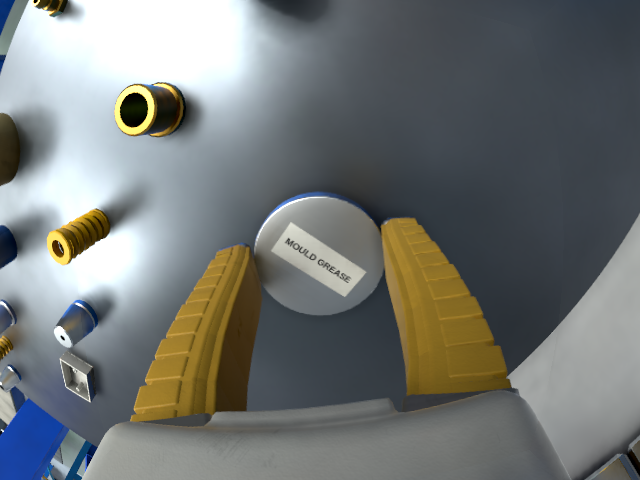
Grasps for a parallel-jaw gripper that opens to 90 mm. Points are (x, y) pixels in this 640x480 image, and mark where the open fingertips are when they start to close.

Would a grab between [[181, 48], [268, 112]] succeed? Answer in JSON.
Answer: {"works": false, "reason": "misses"}

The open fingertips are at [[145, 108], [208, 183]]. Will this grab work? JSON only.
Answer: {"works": false, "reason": "finger_hits_object"}

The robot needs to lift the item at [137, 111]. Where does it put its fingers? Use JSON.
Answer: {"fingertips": [[157, 151], [163, 69]]}

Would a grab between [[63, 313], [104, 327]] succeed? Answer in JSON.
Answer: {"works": true}

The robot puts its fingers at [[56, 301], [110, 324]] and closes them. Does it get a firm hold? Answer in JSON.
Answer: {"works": true}

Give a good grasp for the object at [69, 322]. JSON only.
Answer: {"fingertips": [[63, 295], [100, 338]]}

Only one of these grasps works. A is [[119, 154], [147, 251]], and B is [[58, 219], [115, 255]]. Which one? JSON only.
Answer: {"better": "B", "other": "misses"}

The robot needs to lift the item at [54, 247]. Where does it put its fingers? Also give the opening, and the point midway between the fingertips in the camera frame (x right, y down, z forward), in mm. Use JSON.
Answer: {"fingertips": [[71, 203], [99, 259]], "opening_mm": 47, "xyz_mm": [-170, -6, 180]}

